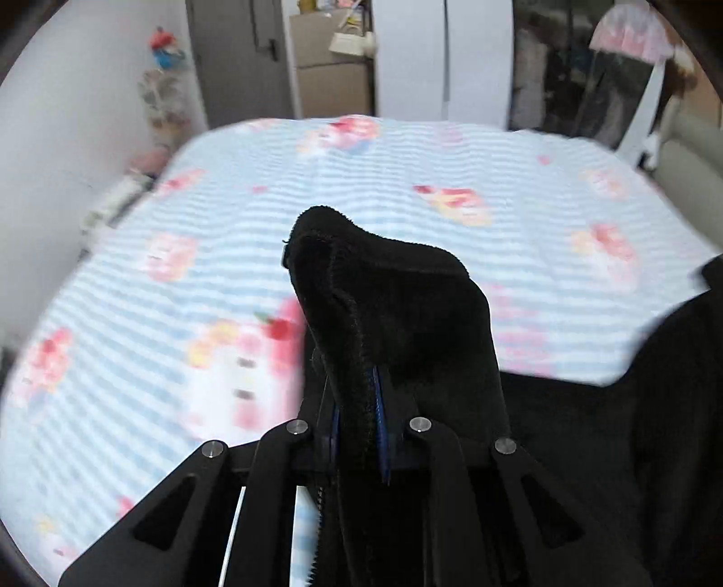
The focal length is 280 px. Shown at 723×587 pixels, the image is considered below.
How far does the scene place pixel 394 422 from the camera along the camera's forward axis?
3.14 inches

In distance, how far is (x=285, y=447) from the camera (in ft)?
0.220

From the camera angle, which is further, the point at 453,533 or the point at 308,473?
the point at 308,473

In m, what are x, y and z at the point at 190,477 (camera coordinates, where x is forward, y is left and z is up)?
(0.053, 0.044, -0.046)

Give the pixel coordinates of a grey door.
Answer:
(239, 59)

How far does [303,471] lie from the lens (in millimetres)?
65

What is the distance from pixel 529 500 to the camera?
4.7cm

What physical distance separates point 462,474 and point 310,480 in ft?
0.136

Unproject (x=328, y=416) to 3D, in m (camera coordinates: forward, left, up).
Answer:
(0.084, 0.010, -0.036)

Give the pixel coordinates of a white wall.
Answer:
(68, 135)

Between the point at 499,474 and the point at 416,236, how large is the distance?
0.318 meters

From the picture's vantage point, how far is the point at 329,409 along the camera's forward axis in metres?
0.088

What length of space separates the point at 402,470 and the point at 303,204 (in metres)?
0.408

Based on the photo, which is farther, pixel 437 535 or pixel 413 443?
pixel 413 443

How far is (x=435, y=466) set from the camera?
0.192 ft

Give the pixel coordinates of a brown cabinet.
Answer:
[329,81]

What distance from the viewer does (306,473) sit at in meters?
0.065

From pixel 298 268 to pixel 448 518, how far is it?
0.262 ft

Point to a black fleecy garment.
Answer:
(398, 307)

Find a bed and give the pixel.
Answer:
[497, 180]

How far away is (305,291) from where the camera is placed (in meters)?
0.090
